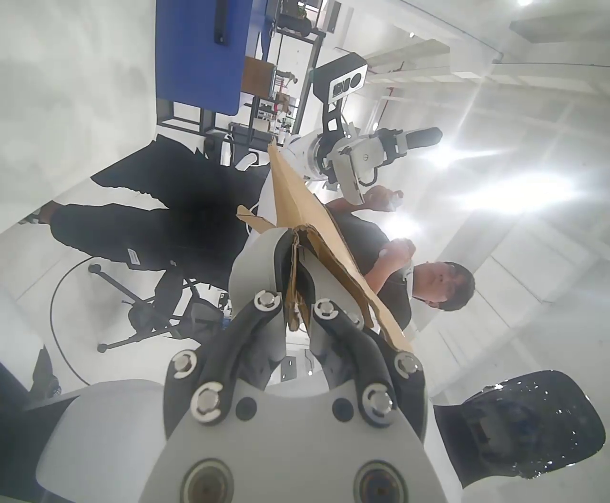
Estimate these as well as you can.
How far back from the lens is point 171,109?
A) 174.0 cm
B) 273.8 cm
A
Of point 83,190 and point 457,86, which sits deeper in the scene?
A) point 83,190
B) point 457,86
B
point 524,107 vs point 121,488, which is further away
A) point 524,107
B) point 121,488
A
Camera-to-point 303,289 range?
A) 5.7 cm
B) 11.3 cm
B
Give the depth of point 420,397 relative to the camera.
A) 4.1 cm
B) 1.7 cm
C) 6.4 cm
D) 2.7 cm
C
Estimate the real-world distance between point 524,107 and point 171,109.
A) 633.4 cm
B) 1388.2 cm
A
